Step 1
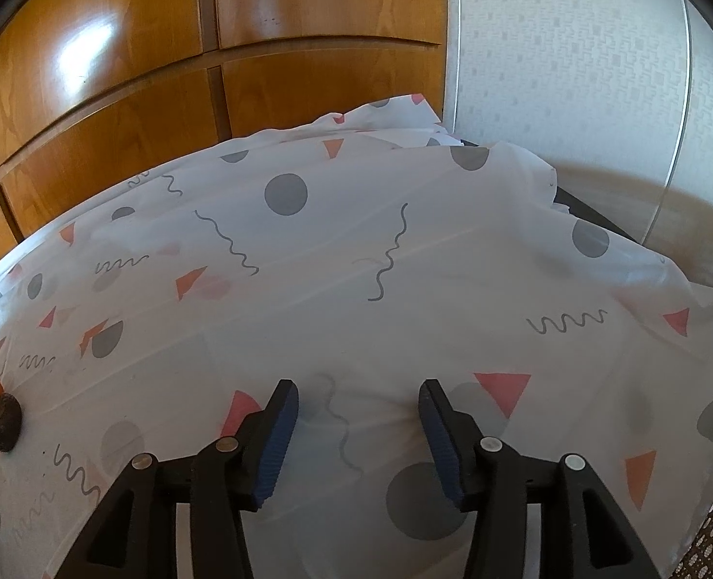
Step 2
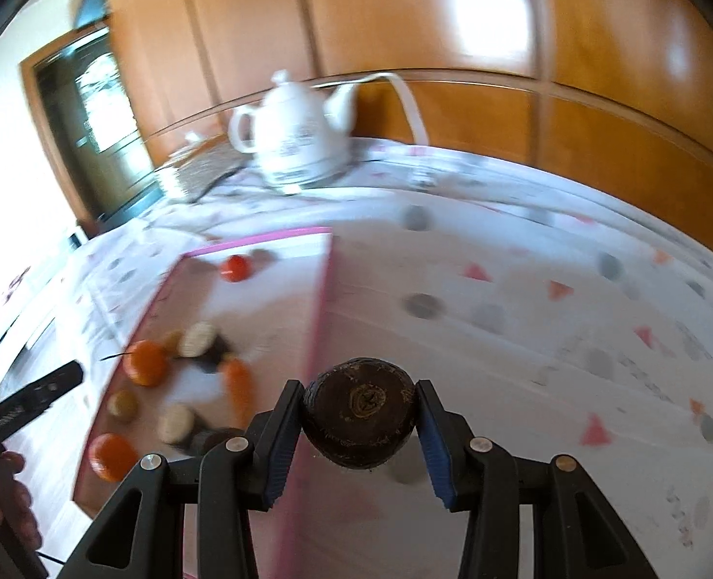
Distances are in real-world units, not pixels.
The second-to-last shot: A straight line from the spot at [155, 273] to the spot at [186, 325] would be 7.5 centimeters long.
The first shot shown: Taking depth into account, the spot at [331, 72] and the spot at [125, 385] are 44.7 centimeters apart.
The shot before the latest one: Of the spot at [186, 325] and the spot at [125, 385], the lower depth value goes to the spot at [125, 385].
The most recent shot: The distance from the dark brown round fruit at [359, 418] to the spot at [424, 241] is 22.8 centimeters.
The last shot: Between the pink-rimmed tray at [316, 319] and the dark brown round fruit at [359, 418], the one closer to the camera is the dark brown round fruit.
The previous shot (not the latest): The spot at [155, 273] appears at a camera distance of 18.9 centimeters.
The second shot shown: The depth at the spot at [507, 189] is 34.6 centimeters.
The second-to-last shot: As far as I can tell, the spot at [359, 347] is 13.8 centimeters from the camera.
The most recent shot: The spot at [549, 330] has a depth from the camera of 20.1 centimeters.
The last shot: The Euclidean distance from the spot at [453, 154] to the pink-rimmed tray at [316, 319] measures 34.3 centimeters.
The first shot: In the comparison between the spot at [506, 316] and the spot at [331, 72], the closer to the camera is the spot at [506, 316].
